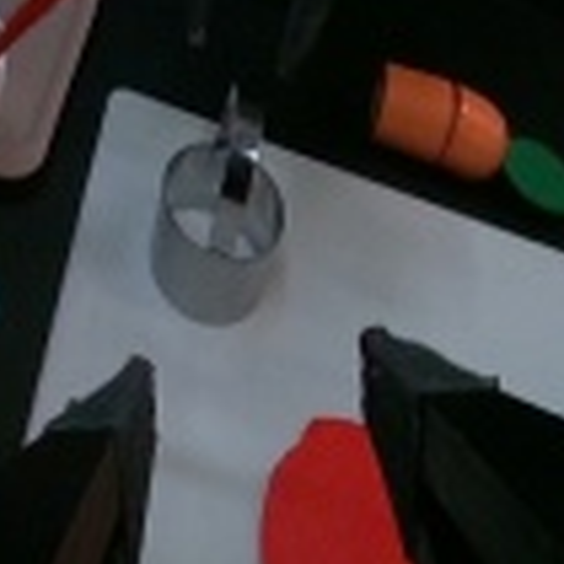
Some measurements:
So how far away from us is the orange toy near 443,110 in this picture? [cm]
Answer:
44.7
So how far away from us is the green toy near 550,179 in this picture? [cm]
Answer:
48.6
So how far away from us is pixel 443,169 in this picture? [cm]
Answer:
46.4
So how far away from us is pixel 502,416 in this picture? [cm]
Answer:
10.9
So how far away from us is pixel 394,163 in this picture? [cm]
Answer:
46.3
